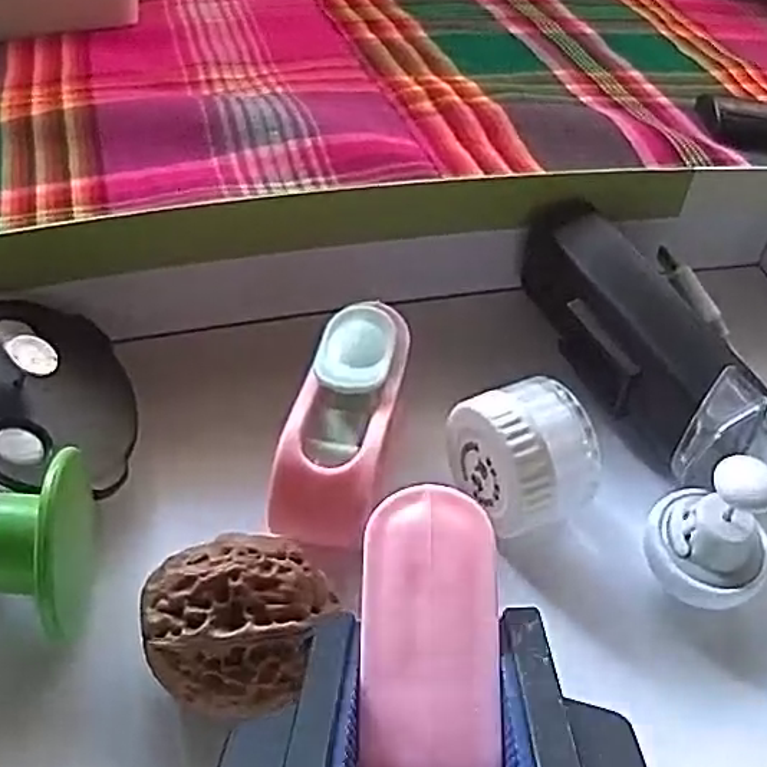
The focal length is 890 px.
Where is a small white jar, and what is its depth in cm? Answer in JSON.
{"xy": [523, 438], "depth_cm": 15.4}
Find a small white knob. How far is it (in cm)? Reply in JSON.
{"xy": [714, 535], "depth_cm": 15.5}
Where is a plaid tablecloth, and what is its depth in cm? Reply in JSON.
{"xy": [312, 53], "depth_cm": 29.8}
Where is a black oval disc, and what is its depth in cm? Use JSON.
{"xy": [39, 398], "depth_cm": 15.7}
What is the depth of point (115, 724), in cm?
13.6
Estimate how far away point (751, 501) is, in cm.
14.9
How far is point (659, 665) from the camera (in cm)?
15.7
